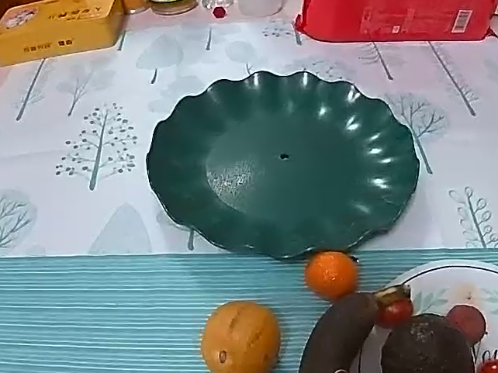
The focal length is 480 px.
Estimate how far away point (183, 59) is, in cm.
54.6
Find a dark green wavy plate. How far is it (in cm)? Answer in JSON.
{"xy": [282, 166], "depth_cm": 42.9}
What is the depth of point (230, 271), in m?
0.376
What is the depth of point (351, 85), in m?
0.461
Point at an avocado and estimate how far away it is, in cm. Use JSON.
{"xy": [425, 352], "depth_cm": 27.8}
